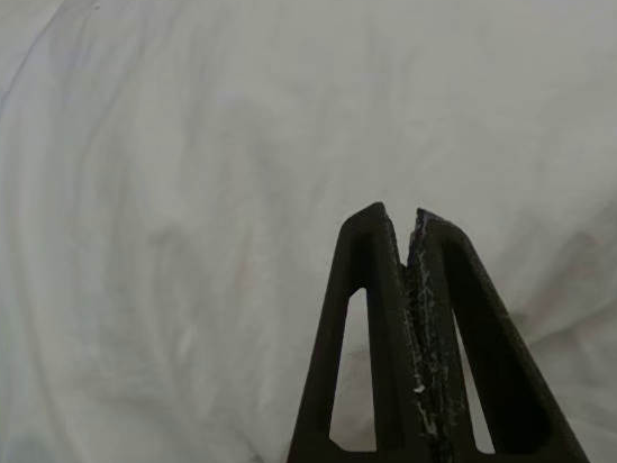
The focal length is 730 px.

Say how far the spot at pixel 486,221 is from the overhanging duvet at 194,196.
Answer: Approximately 11.6 centimetres
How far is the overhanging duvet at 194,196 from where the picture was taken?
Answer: Approximately 29.6 centimetres
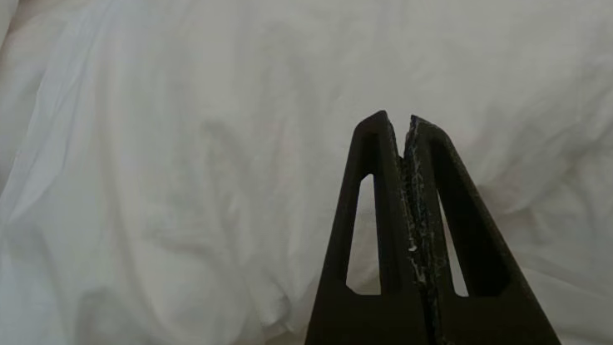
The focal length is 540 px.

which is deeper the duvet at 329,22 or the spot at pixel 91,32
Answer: The spot at pixel 91,32
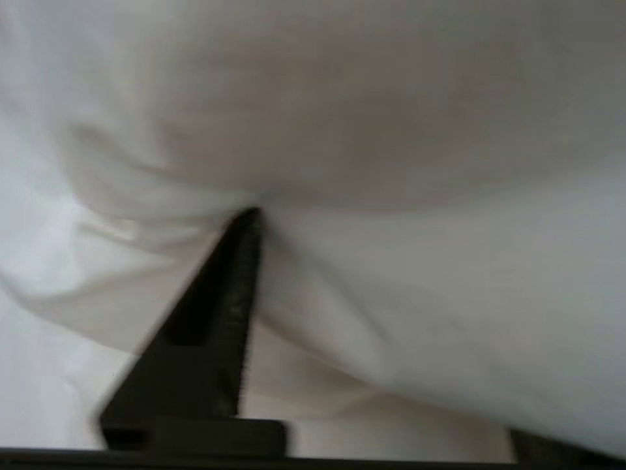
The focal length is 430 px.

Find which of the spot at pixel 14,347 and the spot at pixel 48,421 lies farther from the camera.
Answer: The spot at pixel 14,347
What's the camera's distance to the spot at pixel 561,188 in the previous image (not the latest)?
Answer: Approximately 33.0 centimetres
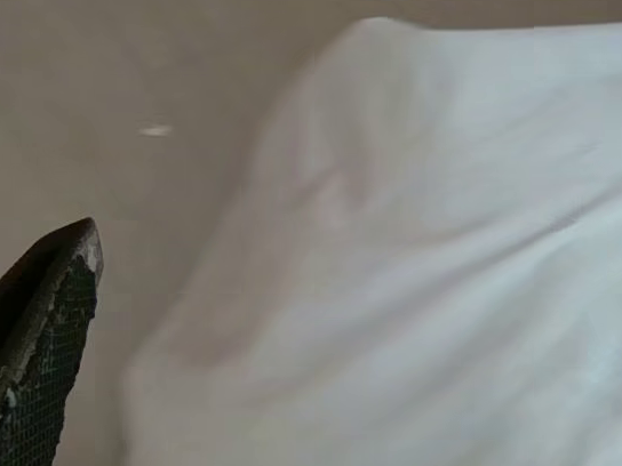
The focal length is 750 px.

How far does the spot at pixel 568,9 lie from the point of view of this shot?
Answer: Approximately 142.4 centimetres
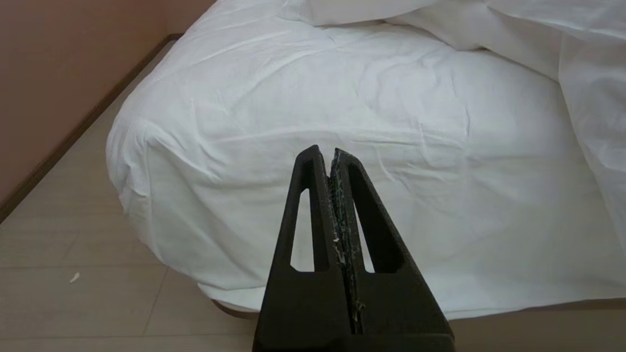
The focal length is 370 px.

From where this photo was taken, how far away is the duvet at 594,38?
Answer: Approximately 31.0 centimetres
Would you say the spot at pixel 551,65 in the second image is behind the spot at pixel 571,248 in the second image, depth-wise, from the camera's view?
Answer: No
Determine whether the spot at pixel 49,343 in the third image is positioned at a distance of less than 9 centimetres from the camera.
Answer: No
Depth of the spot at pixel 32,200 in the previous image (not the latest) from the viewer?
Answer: Approximately 82.8 centimetres
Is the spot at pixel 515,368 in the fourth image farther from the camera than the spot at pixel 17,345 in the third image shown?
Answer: Yes
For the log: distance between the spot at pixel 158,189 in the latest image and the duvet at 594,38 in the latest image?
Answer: Approximately 44.7 centimetres
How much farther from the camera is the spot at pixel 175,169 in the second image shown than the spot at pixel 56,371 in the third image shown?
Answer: 7.7 centimetres
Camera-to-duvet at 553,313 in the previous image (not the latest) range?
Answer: Approximately 33.2 centimetres
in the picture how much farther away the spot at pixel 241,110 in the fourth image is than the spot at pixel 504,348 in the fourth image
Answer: Approximately 65.6 centimetres
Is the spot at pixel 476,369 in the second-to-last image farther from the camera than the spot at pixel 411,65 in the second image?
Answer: Yes
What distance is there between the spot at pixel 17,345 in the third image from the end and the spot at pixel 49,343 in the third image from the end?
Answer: Approximately 3.2 centimetres
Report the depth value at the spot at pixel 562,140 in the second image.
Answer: Approximately 29.4 centimetres
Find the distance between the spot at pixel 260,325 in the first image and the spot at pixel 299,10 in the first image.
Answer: Approximately 14.3 centimetres
